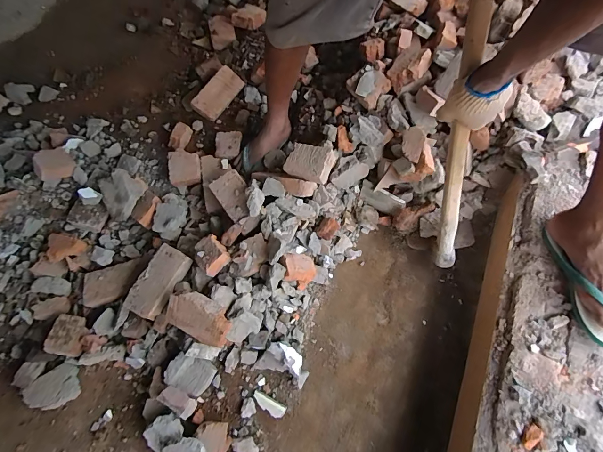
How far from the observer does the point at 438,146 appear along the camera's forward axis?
2.994 ft

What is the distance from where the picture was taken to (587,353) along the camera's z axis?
2.071 feet

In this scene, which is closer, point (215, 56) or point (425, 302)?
point (425, 302)

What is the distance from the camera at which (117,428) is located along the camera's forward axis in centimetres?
75.9

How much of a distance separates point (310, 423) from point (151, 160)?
0.853m

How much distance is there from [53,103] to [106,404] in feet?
2.992

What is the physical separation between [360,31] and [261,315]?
676mm

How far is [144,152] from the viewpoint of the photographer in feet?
3.370

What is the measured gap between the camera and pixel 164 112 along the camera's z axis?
1.073 meters

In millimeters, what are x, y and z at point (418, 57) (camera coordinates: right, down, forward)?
(303, -438, 864)

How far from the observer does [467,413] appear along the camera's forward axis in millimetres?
670

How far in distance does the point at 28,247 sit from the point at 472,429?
111.3 cm

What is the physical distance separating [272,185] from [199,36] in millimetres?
690

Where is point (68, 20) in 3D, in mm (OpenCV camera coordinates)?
(-804, -708, 1148)

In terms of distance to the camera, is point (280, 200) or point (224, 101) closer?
point (280, 200)

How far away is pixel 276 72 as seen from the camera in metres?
0.770

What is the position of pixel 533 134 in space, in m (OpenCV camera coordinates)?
(0.558, -0.220, 0.800)

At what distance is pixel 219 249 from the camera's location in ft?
2.647

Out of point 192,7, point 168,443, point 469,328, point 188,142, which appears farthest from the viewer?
point 192,7

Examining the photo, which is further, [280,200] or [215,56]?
[215,56]

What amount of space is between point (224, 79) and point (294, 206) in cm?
50.4

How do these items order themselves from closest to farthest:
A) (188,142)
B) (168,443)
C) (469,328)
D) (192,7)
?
(168,443), (469,328), (188,142), (192,7)

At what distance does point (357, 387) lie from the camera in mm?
805
